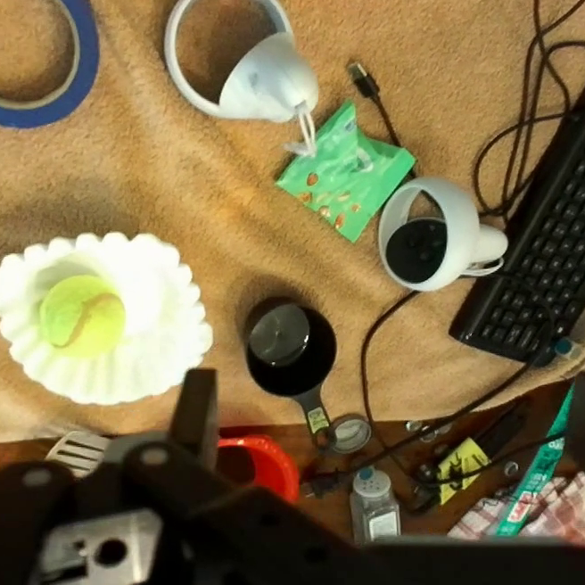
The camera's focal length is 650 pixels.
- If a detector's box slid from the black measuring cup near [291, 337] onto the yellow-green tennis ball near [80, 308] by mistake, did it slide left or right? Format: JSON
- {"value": "left"}
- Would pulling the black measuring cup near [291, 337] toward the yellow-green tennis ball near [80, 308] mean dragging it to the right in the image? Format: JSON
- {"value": "no"}
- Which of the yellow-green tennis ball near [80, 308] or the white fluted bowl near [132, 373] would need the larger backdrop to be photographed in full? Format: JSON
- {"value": "the white fluted bowl"}
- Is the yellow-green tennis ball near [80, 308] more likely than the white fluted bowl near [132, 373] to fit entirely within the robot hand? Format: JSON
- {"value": "yes"}
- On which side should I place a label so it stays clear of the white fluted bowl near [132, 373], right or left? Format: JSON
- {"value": "right"}
